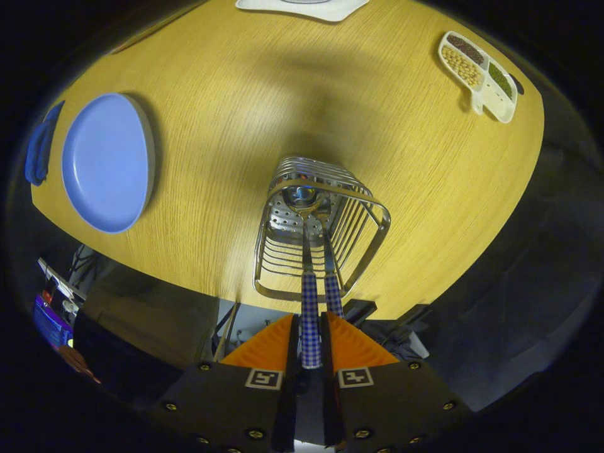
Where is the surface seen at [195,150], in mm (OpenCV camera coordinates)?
(-108, -89, 177)

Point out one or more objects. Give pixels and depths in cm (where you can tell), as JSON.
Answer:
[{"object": "worktop", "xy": [232, 94], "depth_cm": 14.8}, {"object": "checked-handled utensil", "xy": [311, 321], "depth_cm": 12.0}, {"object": "wire cutlery holder", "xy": [316, 226]}, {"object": "blue plate", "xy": [106, 162]}]

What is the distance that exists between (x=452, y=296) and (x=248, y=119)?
68.1 centimetres

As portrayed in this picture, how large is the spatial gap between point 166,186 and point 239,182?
0.092 meters

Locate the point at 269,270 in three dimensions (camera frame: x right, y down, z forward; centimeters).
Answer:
(-4.5, 6.9, 27.8)

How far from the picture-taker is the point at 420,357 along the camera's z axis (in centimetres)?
60.5

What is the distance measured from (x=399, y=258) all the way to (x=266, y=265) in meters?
0.192

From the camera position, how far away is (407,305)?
0.361 m

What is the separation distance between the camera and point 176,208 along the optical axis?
0.213 metres

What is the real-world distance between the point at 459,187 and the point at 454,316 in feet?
1.979

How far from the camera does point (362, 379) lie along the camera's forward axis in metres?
0.054

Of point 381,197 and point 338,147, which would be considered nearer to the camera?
point 338,147

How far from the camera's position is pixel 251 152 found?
184mm

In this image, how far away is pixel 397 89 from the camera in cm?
14.4

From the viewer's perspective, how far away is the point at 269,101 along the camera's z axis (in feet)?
0.511

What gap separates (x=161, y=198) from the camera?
20.4 centimetres

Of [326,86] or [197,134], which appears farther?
[197,134]

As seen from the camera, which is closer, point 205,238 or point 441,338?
point 205,238
